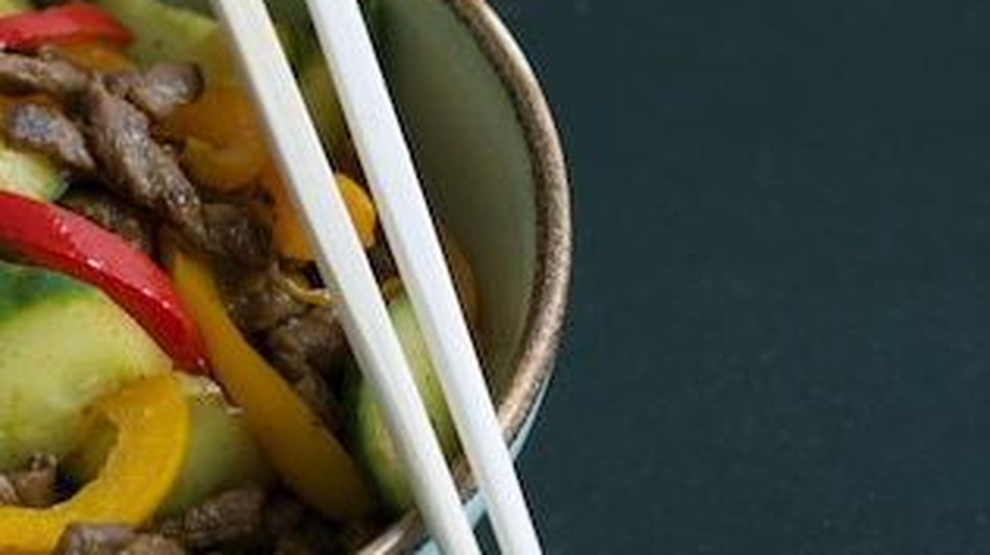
distance from camera to the chopstick seen at (358, 89) (cm) ... 52
spatial distance the chopstick seen at (358, 89) to the yellow bell pepper strip seen at (270, 399) (cm) ... 4
